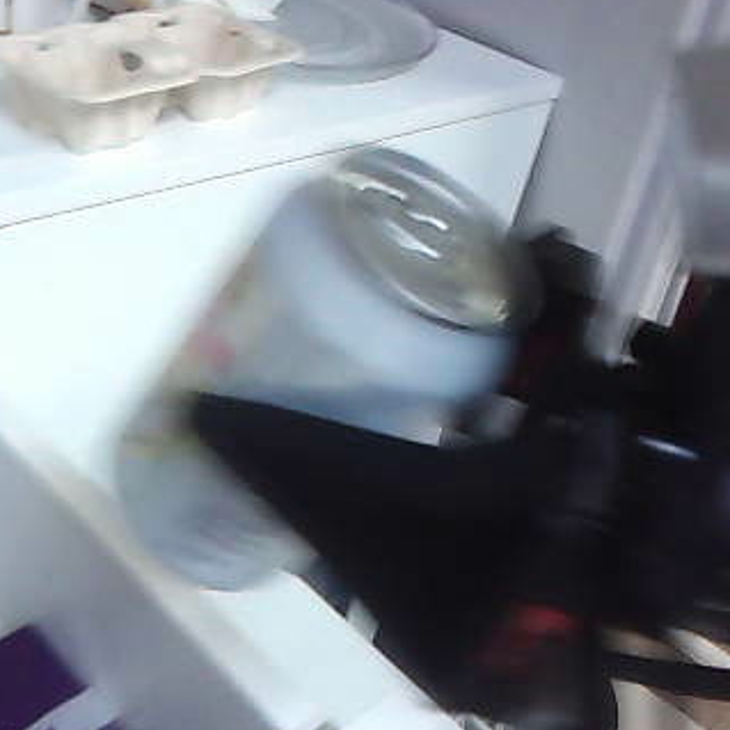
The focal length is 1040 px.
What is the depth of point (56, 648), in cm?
48.2
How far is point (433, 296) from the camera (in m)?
0.222
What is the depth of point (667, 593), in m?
0.227
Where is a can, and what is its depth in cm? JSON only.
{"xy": [374, 307], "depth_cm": 22.0}
